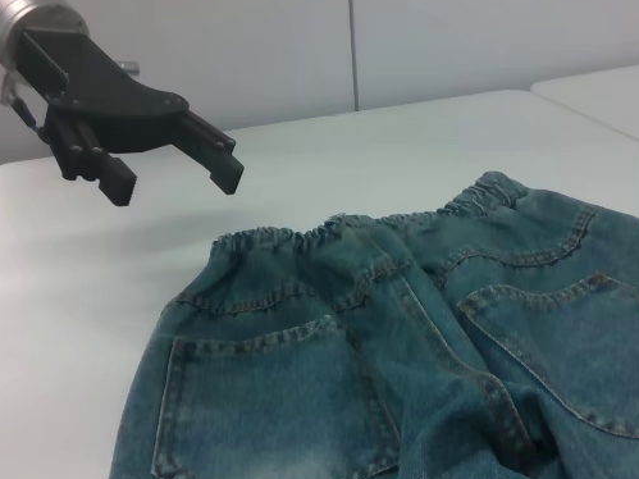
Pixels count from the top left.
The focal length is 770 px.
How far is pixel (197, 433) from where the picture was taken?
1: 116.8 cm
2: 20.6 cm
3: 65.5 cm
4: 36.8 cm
4
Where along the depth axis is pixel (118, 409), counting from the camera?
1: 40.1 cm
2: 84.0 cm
1
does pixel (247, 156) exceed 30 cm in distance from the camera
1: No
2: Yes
2
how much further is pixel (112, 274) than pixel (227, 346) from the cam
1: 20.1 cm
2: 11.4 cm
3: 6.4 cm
2
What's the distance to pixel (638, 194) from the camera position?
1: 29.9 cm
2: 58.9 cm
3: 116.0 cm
2
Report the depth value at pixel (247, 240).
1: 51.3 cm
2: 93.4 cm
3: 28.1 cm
1
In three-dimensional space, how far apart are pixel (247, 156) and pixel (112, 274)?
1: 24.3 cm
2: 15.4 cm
1
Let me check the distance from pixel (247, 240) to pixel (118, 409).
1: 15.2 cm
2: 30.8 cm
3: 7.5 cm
1
